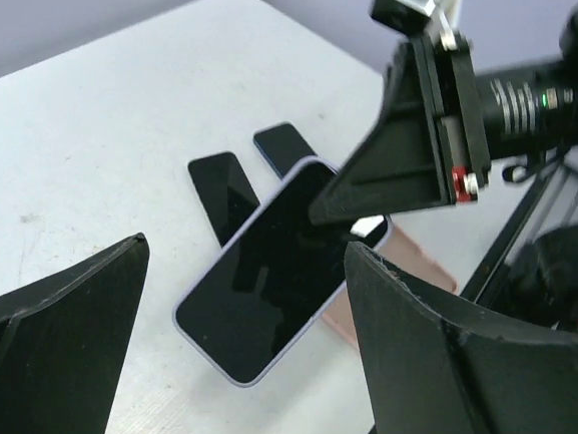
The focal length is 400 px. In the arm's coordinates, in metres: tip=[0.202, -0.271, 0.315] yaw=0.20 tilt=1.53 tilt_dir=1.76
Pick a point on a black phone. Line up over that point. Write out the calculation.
Black phone: at (229, 198)
Going straight down, the gripper lands at: (223, 350)
Offset right in the picture ≈ 0.003 m
Offset up in the picture ≈ 0.241 m
Picture right, in the arm's axes = (cos(yaw), sin(yaw)) = (cos(0.20), sin(0.20)) = (0.980, 0.199)
Picture up, in the arm's axes = (-sin(yaw), cos(yaw)) = (-0.199, 0.980)
Move = offset right × picture right + offset up × picture up = 0.003 × (0.980, 0.199) + 0.241 × (-0.199, 0.980) = (-0.045, 0.237) m
New position = tip + move = (0.202, -0.271) + (-0.045, 0.237) = (0.157, -0.034) m
Length of the move = √((-0.045)² + 0.237²) = 0.241 m
Already lined up (within 0.02 m)? 0.241 ≥ 0.02, so no
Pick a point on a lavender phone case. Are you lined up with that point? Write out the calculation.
Lavender phone case: at (305, 162)
Going straight down, the gripper lands at: (223, 350)
Offset right in the picture ≈ 0.043 m
Offset up in the picture ≈ 0.100 m
Picture right, in the arm's axes = (cos(yaw), sin(yaw)) = (cos(0.20), sin(0.20)) = (0.980, 0.199)
Picture up, in the arm's axes = (-sin(yaw), cos(yaw)) = (-0.199, 0.980)
Move = offset right × picture right + offset up × picture up = 0.043 × (0.980, 0.199) + 0.100 × (-0.199, 0.980) = (0.022, 0.107) m
New position = tip + move = (0.202, -0.271) + (0.022, 0.107) = (0.224, -0.164) m
Length of the move = √(0.022² + 0.107²) = 0.109 m
Lined up (within 0.02 m)? 0.109 ≥ 0.02, so no
